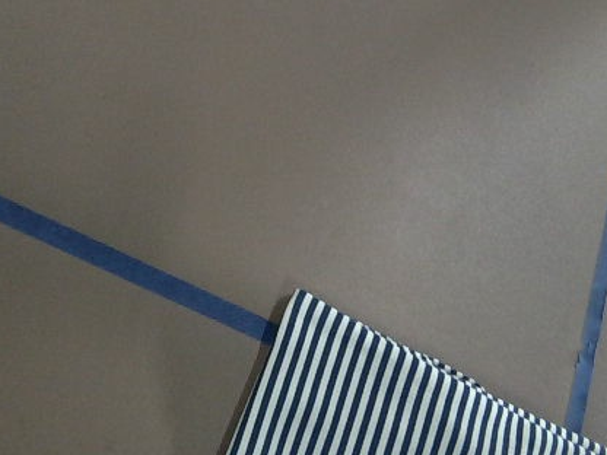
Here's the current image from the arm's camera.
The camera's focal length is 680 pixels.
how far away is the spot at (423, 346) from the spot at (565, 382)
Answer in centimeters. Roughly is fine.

around 8 cm

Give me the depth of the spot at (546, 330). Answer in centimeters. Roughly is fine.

around 34 cm

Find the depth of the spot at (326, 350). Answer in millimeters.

around 299 mm

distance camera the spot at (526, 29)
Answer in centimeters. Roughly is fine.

around 39 cm

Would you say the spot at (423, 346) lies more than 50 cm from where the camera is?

no

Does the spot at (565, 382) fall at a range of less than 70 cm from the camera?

yes

